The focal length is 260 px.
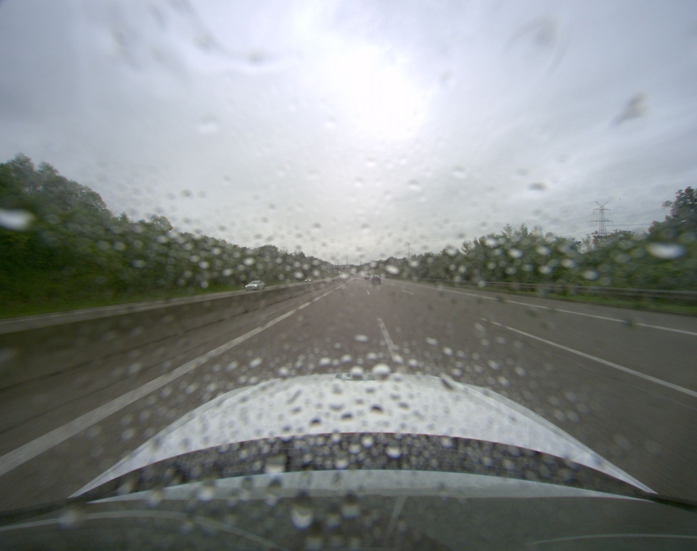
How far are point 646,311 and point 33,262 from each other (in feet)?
144

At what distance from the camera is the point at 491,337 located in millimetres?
6271

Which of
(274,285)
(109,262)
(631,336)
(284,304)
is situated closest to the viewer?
(631,336)

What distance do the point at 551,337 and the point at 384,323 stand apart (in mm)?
4268

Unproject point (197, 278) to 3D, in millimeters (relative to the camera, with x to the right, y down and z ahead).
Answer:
(-25838, 712, 43202)

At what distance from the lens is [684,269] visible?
12.7 meters

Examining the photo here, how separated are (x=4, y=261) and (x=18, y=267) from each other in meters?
1.01

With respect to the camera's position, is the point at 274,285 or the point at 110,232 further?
the point at 274,285

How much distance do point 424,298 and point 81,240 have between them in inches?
1624

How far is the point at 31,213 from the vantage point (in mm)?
31914

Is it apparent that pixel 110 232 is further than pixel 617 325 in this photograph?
Yes

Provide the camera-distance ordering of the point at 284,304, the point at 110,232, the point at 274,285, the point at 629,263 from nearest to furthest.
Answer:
the point at 284,304
the point at 629,263
the point at 110,232
the point at 274,285

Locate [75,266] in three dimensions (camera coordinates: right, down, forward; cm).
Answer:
(-3028, -81, 2838)

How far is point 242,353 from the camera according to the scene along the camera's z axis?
527 centimetres

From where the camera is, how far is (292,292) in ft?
65.1

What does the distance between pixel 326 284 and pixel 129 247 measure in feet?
88.1

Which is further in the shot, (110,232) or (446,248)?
(446,248)

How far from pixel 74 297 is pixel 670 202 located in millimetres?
101428

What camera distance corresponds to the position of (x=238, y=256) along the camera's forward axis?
229ft

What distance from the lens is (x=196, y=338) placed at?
682cm

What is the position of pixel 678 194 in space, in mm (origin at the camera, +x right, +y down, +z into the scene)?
(69132, -16551, 55457)

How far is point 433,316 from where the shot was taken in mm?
9499

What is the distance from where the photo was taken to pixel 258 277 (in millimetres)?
68204
